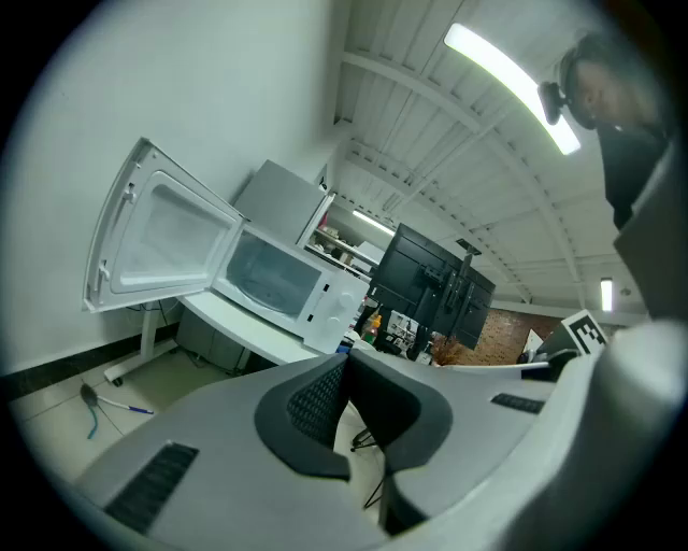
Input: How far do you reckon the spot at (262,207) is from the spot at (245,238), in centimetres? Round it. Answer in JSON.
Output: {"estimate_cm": 60}
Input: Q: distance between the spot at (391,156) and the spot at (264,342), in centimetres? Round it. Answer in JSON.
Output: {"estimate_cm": 278}
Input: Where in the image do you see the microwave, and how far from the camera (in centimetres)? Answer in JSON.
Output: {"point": [277, 283], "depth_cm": 67}
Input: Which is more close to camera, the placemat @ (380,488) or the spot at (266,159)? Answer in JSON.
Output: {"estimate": null}
